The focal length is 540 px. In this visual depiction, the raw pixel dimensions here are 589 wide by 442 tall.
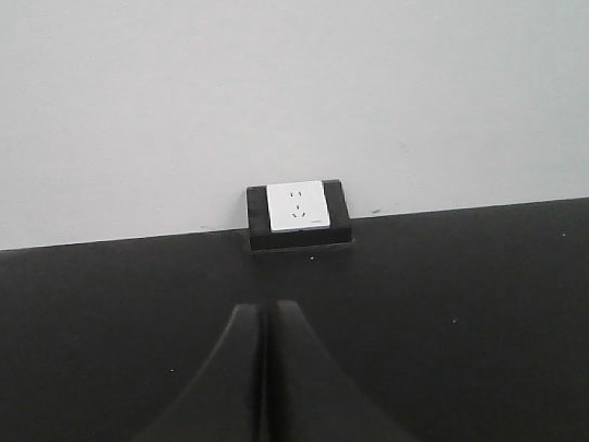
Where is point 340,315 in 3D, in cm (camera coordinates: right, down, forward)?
(5.0, 10.4, 59.4)

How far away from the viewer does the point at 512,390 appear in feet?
1.549

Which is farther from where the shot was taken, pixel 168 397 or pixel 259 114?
pixel 259 114

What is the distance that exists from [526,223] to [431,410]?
1.440 ft

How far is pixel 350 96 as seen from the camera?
31.03 inches

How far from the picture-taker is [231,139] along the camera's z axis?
0.794 metres

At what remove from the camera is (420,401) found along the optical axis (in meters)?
0.465

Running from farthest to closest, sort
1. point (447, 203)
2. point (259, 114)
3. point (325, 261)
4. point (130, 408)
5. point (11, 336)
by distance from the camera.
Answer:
point (447, 203) → point (259, 114) → point (325, 261) → point (11, 336) → point (130, 408)

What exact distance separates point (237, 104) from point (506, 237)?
421 mm

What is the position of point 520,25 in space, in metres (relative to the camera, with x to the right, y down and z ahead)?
(0.318, -0.276, 0.773)

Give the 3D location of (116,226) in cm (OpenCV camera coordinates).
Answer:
(-27.9, 0.9, 82.6)

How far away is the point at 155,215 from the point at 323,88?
32.1 cm

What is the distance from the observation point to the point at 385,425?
7.2 centimetres

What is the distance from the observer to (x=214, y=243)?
796mm

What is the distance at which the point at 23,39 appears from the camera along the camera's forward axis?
0.711 metres

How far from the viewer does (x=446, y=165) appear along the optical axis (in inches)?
33.24

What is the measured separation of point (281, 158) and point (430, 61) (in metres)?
0.255

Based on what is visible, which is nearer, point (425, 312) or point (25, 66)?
point (425, 312)

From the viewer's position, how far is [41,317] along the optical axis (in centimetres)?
62.6

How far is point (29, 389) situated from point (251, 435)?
0.515 m

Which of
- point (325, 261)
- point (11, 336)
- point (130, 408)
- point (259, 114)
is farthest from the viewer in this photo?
point (259, 114)

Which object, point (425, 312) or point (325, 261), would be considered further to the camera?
point (325, 261)

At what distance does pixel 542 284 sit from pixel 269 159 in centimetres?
40.1
